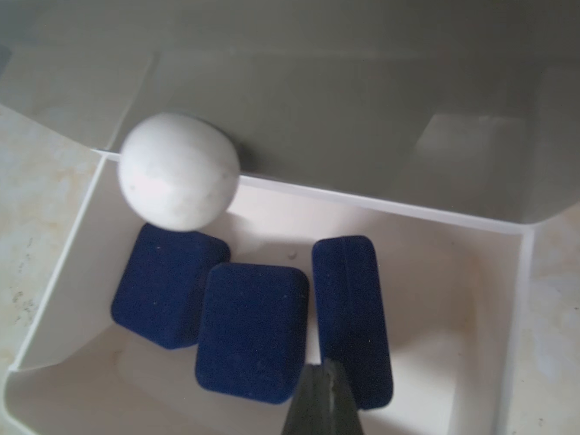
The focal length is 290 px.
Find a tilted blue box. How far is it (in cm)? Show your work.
Pixel: (349, 313)
Endpoints: (318, 327), (385, 319)
Size in pixels = √((385 - 318)² + (327 - 319)²) = 67 px
Physical size ≈ 2.6 cm
Depth = focal length · physical size / size in pixels = 290 · 2.6 / 67 = 11.3 cm
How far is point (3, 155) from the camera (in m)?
0.38
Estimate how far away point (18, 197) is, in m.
0.35
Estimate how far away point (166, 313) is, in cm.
15.4
